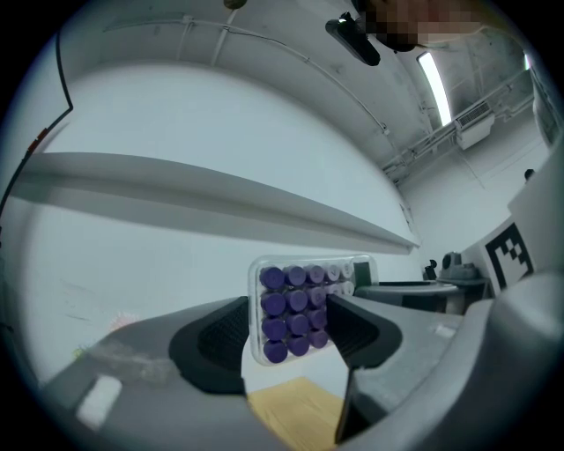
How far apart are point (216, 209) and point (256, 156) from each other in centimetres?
25.2

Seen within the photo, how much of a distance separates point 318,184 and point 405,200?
306.6 cm

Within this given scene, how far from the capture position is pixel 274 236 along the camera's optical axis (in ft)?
1.84

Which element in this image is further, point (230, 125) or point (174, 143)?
point (230, 125)

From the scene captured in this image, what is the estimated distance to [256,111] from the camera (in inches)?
24.64

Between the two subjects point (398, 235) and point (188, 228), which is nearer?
point (188, 228)

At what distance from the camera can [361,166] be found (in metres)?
1.24

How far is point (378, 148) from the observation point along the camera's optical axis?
1756 mm

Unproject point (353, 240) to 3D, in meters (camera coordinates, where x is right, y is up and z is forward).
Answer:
(0.482, -0.096, 0.869)

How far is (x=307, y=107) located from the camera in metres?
1.26

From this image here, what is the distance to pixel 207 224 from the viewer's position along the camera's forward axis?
1.430ft

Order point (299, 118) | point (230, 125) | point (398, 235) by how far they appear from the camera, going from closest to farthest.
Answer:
point (230, 125), point (299, 118), point (398, 235)

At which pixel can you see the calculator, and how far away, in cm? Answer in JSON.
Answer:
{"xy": [295, 304], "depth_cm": 8.4}

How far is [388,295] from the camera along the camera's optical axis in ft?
0.29

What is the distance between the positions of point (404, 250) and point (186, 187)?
2426mm

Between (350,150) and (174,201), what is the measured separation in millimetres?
1657

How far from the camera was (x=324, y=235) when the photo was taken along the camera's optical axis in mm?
728

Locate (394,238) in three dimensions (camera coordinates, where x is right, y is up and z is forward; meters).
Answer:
(1.158, -0.118, 1.176)
